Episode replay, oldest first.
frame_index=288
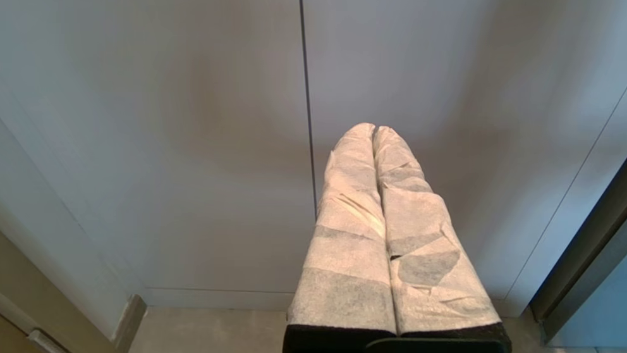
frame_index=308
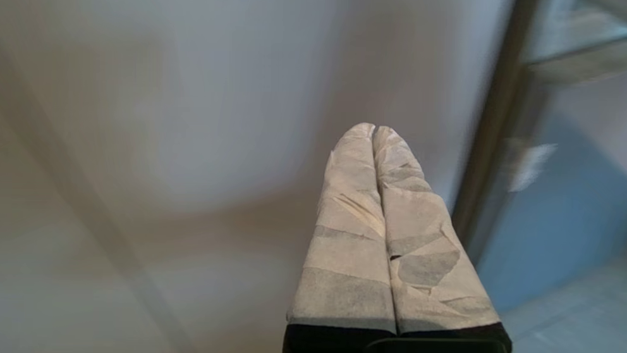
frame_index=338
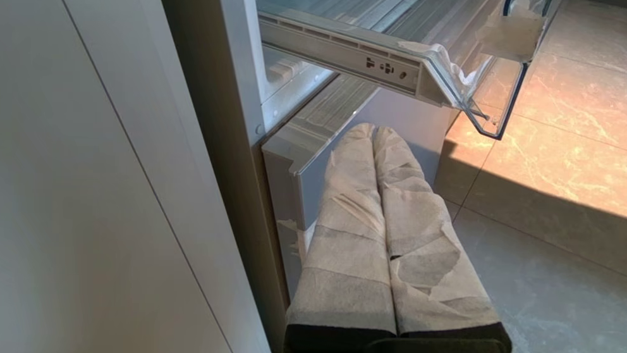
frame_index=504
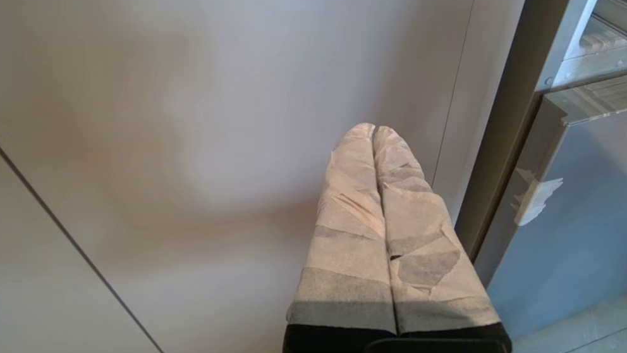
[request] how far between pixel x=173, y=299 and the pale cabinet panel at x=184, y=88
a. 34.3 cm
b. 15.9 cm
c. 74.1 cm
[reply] a
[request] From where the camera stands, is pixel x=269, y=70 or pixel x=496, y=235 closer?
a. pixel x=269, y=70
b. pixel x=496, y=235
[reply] a
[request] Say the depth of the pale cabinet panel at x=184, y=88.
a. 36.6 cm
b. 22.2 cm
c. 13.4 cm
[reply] a
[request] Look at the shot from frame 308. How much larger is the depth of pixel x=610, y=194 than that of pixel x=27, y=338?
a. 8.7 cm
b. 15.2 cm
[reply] b
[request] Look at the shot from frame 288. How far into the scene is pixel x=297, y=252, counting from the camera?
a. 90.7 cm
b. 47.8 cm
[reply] a
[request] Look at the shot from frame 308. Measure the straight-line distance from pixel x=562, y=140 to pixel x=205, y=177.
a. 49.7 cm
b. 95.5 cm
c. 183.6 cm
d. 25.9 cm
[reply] a
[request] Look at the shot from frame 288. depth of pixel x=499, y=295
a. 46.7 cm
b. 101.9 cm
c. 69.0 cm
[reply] b
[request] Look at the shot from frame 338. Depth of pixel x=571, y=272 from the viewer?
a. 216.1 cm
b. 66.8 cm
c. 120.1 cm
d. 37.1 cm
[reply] c
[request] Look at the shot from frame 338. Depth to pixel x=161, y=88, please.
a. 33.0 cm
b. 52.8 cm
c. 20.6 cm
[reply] a
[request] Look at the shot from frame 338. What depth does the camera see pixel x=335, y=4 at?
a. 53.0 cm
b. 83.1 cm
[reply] a
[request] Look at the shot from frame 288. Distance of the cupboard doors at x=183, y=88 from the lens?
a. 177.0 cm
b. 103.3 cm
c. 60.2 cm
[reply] c
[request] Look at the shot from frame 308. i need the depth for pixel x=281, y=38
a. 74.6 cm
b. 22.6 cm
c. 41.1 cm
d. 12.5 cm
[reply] c
